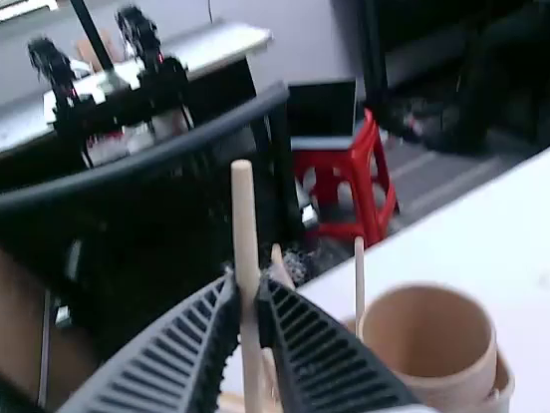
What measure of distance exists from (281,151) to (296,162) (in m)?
0.837

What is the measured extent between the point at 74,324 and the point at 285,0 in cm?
175.1

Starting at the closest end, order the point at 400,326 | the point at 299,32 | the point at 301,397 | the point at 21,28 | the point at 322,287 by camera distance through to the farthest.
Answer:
the point at 301,397, the point at 400,326, the point at 322,287, the point at 21,28, the point at 299,32

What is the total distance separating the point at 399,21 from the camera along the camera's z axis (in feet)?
7.135

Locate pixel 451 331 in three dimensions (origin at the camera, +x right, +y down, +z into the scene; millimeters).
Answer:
(105, 74, 272)

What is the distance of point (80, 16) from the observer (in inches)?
47.69

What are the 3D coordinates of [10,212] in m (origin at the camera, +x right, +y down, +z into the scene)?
(-0.314, 0.008, 0.532)

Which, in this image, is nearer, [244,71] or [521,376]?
[521,376]

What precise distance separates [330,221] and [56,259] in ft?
3.928

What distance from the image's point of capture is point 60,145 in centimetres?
134.1

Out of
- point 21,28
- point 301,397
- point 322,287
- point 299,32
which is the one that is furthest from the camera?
point 299,32

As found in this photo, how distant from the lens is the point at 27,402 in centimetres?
100.6

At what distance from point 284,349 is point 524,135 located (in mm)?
2130

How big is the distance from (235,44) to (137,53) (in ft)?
1.841

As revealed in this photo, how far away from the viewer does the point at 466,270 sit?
0.516m

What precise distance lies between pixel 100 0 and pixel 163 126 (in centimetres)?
72.7

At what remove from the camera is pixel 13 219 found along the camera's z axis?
563 millimetres

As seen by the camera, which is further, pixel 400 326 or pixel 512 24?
pixel 512 24

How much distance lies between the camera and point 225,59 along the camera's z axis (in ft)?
4.902

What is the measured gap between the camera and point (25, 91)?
5.521 ft

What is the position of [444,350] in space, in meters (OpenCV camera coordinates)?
(0.103, 0.087, 0.276)

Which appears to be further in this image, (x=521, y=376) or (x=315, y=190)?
(x=315, y=190)

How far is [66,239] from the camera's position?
0.608m
